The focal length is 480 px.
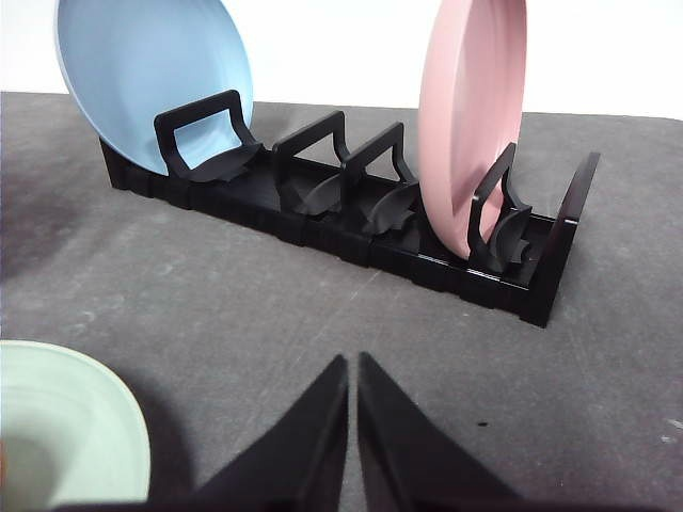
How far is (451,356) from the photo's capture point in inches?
11.43

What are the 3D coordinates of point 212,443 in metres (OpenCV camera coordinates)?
(-0.068, 0.093, 0.238)

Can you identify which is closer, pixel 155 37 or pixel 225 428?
pixel 225 428

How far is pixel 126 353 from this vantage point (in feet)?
0.938

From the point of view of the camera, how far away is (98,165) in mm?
501

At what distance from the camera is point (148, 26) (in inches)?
17.32

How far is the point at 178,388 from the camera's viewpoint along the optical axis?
0.869 ft

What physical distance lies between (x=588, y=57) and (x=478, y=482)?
2.301 feet

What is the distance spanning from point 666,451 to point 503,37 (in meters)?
0.293

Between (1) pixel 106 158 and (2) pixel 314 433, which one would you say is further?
(1) pixel 106 158

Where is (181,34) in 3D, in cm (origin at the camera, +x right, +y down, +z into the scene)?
(-16.2, -21.2, 46.7)

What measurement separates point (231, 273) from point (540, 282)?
0.697 ft

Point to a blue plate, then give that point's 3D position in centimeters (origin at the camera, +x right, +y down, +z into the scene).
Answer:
(148, 76), at (-18.4, -16.3, 44.3)

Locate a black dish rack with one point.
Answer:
[352, 212]

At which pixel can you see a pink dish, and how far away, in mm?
[470, 117], 360 mm

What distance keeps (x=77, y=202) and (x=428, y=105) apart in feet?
1.121

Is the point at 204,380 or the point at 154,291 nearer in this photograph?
the point at 204,380

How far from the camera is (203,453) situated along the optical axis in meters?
0.234

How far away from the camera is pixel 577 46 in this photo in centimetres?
63.0

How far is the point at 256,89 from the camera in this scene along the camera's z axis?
69.4cm
